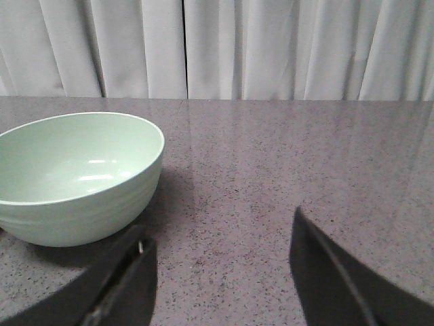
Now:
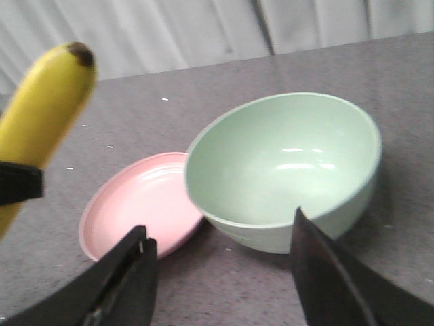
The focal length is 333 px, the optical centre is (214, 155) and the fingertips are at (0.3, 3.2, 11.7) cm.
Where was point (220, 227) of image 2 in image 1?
out of view
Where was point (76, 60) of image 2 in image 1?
out of view
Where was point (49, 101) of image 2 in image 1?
out of view
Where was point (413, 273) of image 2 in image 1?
[178, 255]
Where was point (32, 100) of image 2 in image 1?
out of view
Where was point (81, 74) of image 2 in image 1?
out of view
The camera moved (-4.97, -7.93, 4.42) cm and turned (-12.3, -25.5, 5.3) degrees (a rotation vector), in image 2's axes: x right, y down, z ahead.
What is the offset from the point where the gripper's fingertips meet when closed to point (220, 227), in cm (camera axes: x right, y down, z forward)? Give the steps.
Match in image 1: out of view, so can't triangulate
Estimated depth: about 30.6 cm
Right of the camera = (x - centre x) * depth / focal length = (220 - 214) * 30.6 / 333 = 0.6 cm
Down from the camera = (y - centre y) * depth / focal length = (227 - 155) * 30.6 / 333 = 6.6 cm
Offset = (right, down, depth) - fingertips = (0.6, 6.6, 30.6) - (0.3, 3.2, 11.7) = (0.3, 3.4, 18.9) cm
Between the fingers? no
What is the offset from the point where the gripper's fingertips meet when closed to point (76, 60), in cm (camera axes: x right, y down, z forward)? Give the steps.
Match in image 1: out of view, so can't triangulate
Estimated depth: about 19.7 cm
Right of the camera = (x - centre x) * depth / focal length = (76 - 214) * 19.7 / 333 = -8.2 cm
Down from the camera = (y - centre y) * depth / focal length = (60 - 155) * 19.7 / 333 = -5.6 cm
Offset = (right, down, depth) - fingertips = (-8.2, -5.6, 19.7) - (0.3, 3.2, 11.7) = (-8.5, -8.8, 8.0) cm
Between the fingers? no
